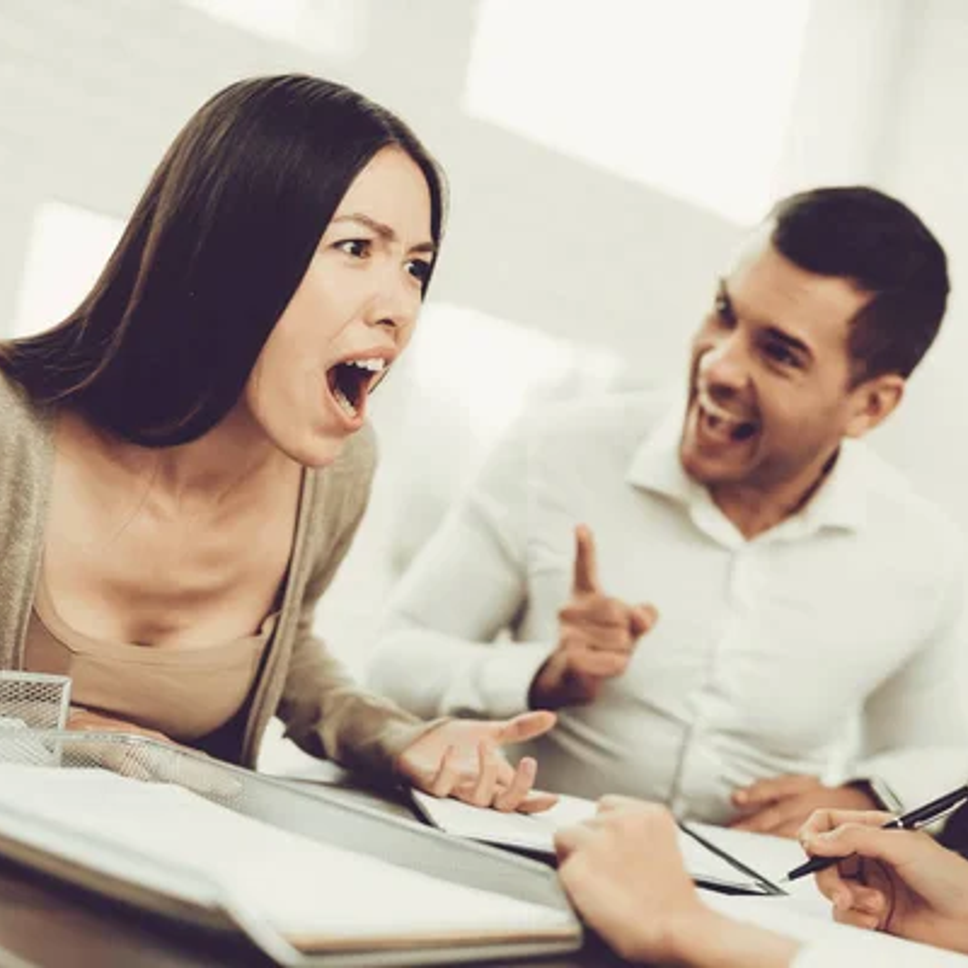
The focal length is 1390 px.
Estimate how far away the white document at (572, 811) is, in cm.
99.9
